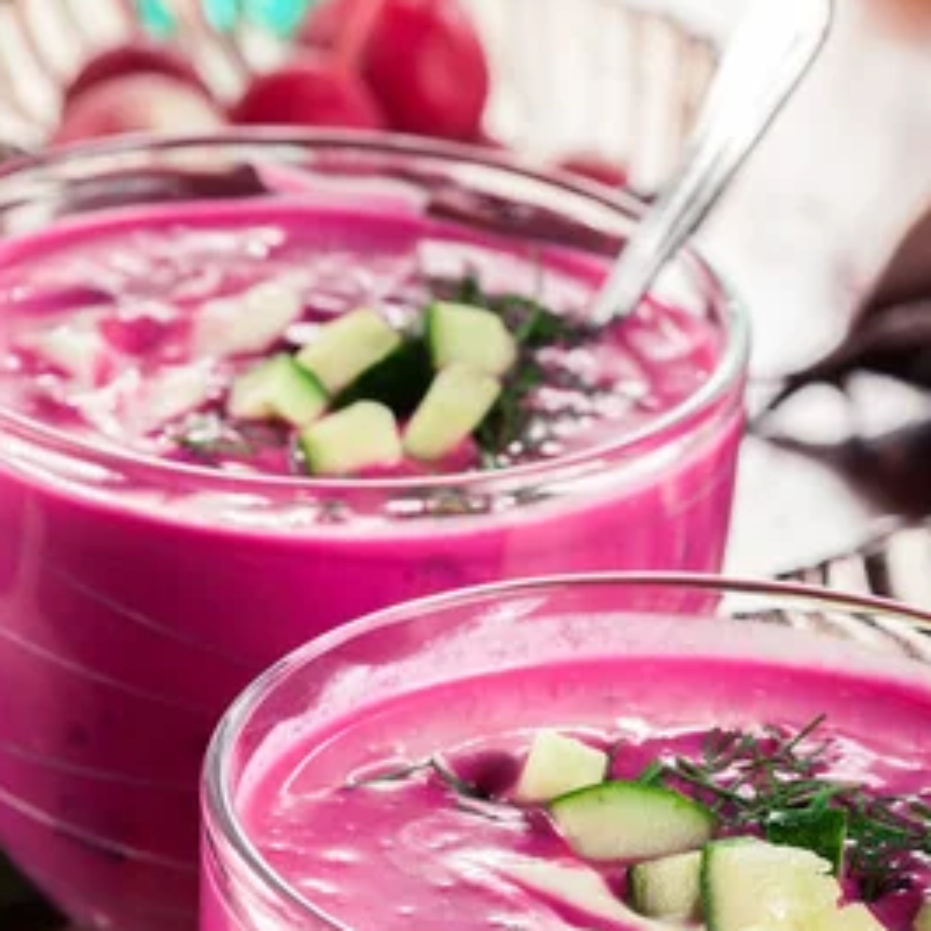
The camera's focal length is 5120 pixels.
Please report the distance between the lens and the radish bunch at 327,68. Report lengths in cm. Just the number.
Answer: 78.7
